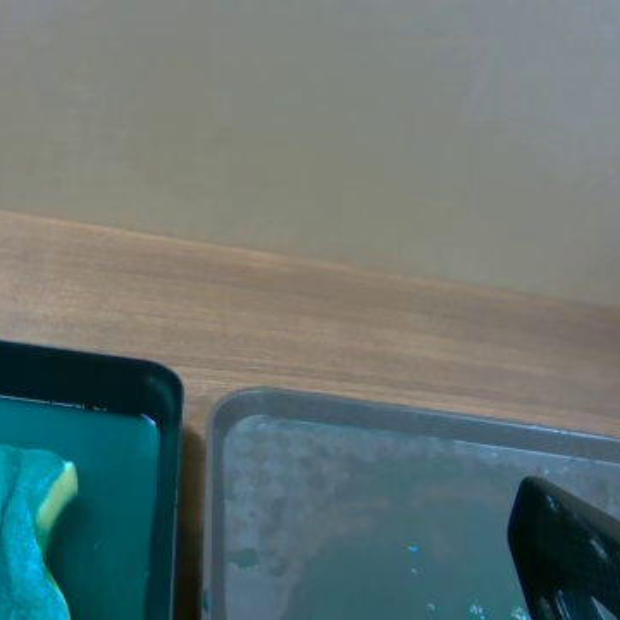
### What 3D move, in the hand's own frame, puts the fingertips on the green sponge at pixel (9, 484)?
left by 10.4 cm; down by 11.2 cm; forward by 12.5 cm

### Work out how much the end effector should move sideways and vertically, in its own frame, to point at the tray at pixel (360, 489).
right by 7.9 cm; down by 18.3 cm

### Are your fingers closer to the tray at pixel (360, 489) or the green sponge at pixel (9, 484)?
green sponge

